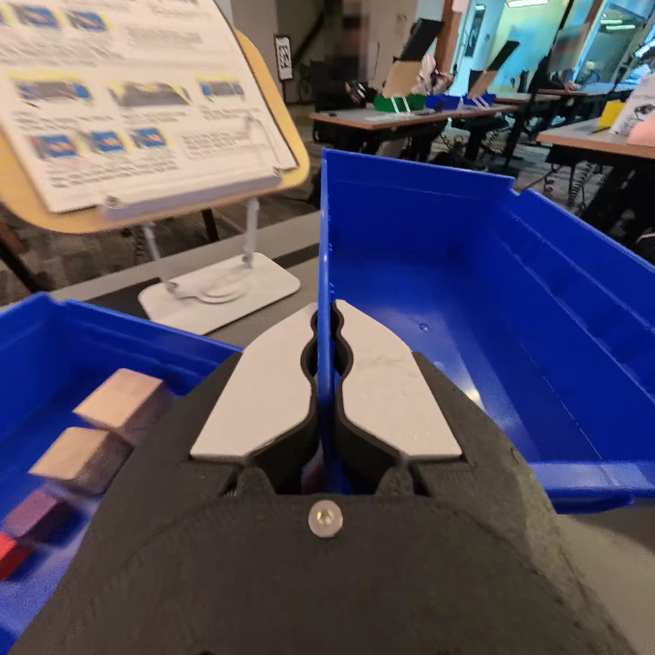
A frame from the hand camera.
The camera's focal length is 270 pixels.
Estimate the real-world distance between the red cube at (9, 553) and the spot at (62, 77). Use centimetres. 43 cm
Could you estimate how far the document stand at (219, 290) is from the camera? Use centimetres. 45 cm or so.
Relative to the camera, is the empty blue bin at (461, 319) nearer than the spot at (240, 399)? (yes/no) No
